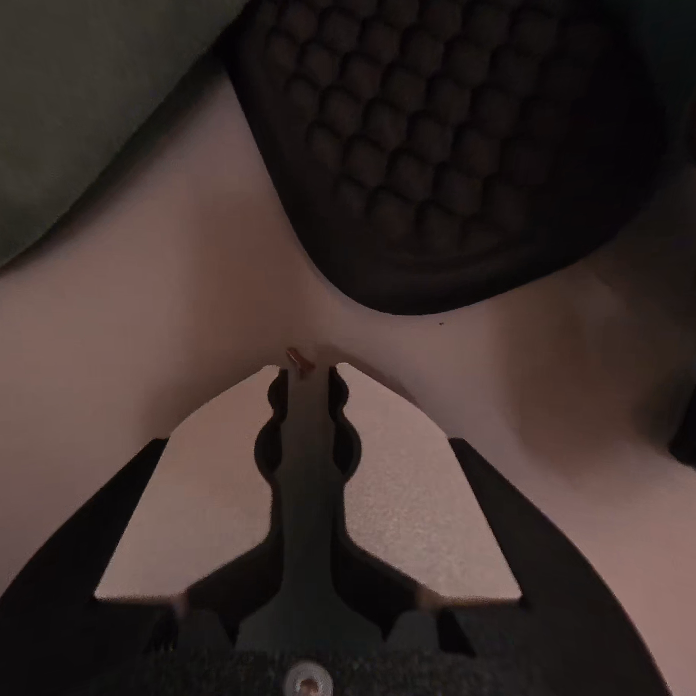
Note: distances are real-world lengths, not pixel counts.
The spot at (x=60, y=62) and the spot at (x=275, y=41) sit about 74 millimetres from each other.
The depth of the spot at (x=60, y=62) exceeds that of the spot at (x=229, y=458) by 47 millimetres.
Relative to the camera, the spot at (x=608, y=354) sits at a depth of 150 millimetres.
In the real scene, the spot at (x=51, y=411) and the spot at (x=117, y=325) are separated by 41 millimetres, point to point.
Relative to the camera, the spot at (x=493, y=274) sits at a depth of 145 millimetres.
